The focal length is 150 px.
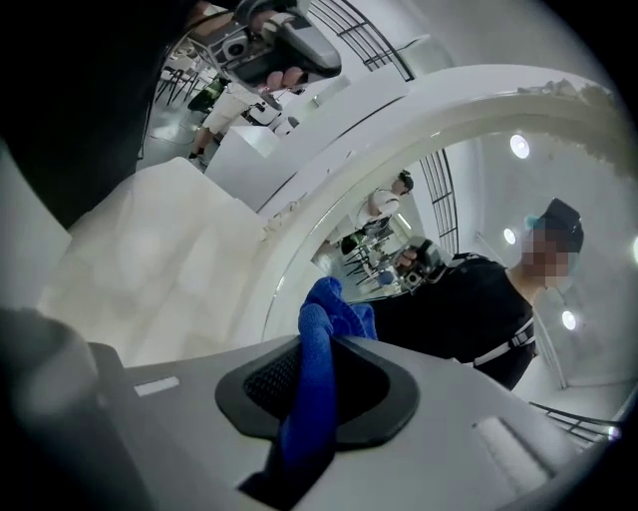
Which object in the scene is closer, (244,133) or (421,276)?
(421,276)

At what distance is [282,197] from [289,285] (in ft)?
3.395

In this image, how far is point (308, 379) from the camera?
0.071 m

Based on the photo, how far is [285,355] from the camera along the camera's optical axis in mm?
74

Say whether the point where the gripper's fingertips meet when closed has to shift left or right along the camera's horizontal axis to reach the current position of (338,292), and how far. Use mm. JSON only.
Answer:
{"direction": "right", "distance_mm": 22}

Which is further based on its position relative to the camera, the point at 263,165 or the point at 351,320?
the point at 263,165

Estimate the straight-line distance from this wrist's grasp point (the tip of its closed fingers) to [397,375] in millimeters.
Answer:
71

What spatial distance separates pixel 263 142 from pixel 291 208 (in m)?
1.296

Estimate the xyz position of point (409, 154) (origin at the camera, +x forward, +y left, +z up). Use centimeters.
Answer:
(21.7, -16.5, 19.1)

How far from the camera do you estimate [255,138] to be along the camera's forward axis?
1.047 metres

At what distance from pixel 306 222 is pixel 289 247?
5.2 centimetres

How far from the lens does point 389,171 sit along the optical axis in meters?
0.241

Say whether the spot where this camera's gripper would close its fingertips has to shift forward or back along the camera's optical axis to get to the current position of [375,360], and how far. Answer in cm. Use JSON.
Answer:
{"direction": "back", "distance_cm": 4.4}

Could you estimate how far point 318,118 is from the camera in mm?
815

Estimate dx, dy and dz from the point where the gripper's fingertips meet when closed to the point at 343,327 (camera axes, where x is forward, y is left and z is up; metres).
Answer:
(0.000, -0.026, 0.001)

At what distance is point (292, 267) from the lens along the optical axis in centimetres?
24.8

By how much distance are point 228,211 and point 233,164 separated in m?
0.980

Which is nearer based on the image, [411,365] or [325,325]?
[411,365]

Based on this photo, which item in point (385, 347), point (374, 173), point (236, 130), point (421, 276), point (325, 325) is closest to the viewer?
point (385, 347)

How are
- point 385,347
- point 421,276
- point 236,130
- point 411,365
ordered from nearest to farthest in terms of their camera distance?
point 411,365 → point 385,347 → point 421,276 → point 236,130

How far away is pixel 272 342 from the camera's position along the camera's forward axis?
87 mm

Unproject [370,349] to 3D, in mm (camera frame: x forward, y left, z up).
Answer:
(75, -29, -52)

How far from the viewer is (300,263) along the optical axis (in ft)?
0.843

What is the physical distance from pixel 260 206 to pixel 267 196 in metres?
0.115

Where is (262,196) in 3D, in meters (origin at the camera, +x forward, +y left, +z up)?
(1.165, 0.470, 0.524)

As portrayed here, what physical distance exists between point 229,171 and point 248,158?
0.205 m

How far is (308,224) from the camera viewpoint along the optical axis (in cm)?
25.3
